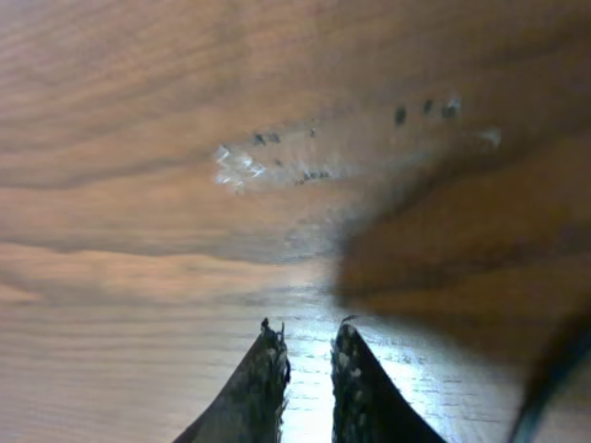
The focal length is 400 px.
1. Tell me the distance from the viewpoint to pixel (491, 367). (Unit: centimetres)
Roughly 10.1 centimetres.
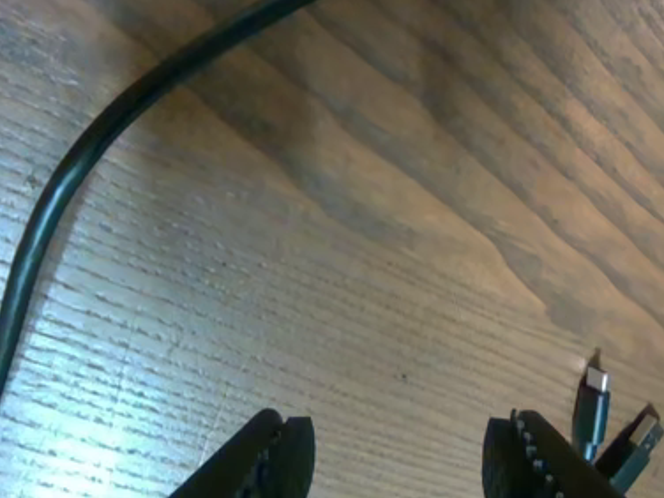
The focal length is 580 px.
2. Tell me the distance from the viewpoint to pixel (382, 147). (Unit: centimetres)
Roughly 14.7 centimetres.
